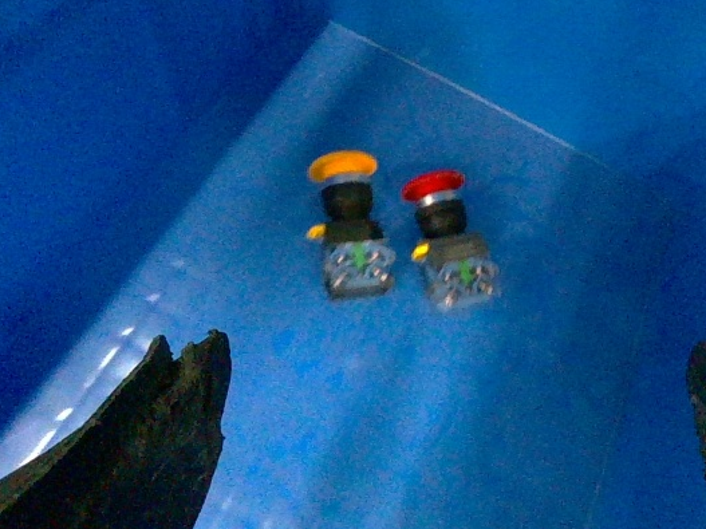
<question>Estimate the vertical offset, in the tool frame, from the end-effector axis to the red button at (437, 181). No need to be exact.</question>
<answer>0.07 metres down</answer>
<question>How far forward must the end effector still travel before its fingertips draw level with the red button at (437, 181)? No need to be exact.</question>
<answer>0.23 metres</answer>
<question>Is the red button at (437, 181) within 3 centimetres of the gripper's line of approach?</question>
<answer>No</answer>
